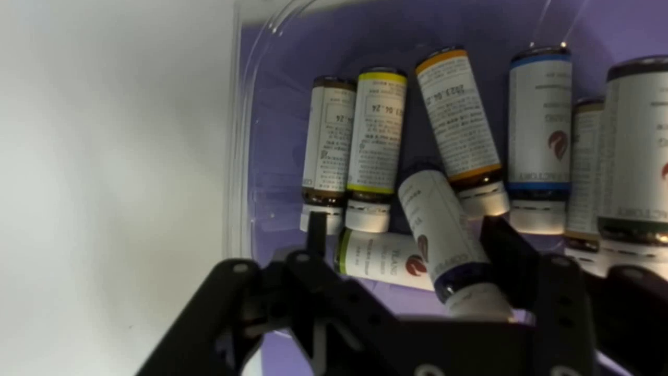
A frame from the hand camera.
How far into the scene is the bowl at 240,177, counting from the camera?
Roughly 0.228 meters.
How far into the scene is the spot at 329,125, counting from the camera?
Roughly 0.187 meters.
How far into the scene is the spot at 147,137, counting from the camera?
Roughly 0.250 meters.
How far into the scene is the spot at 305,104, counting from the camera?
Roughly 0.216 meters.
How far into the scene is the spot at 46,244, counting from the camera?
Roughly 0.277 meters.
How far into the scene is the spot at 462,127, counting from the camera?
Roughly 0.170 meters.
